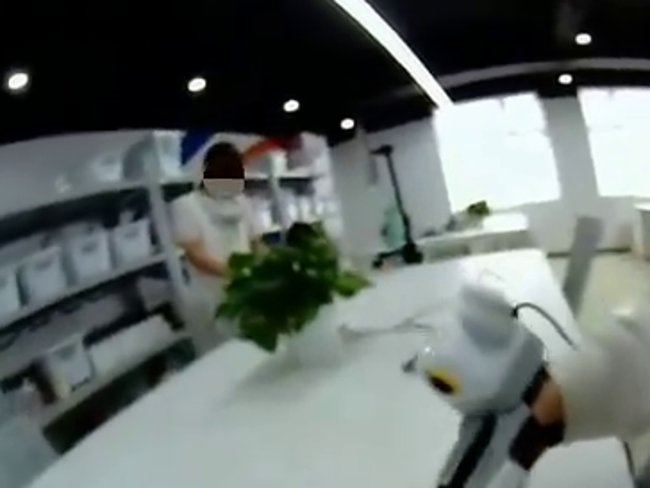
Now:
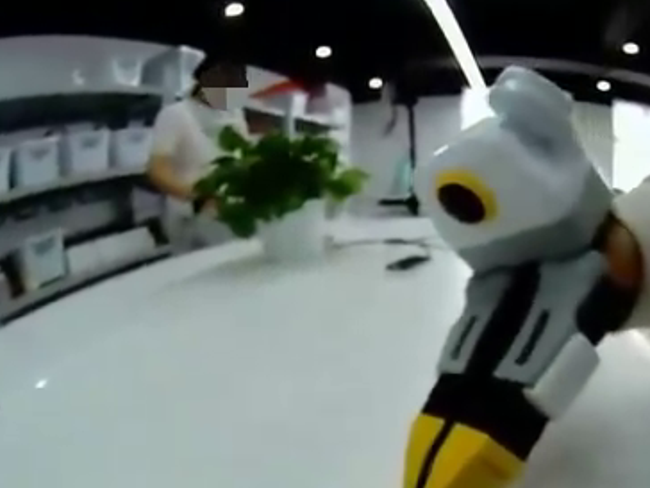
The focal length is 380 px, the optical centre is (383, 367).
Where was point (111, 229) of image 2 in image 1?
[126, 322]
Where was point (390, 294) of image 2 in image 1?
[411, 406]
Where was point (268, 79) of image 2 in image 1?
[244, 142]
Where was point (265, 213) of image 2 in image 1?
[284, 327]
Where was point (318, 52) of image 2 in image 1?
[286, 107]
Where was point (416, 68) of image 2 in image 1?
[383, 101]
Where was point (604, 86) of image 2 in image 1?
[566, 79]
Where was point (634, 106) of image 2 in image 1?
[599, 90]
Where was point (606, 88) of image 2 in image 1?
[568, 80]
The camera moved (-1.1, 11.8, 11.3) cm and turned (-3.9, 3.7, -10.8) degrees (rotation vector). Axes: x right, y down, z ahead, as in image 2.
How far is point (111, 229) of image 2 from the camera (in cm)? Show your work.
In image 1: (126, 322)
Lens distortion: too large to triangulate
Depth ≈ 199.5 cm
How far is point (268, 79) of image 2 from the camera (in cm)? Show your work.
In image 1: (244, 142)
Lens distortion: too large to triangulate
Depth ≈ 291.3 cm
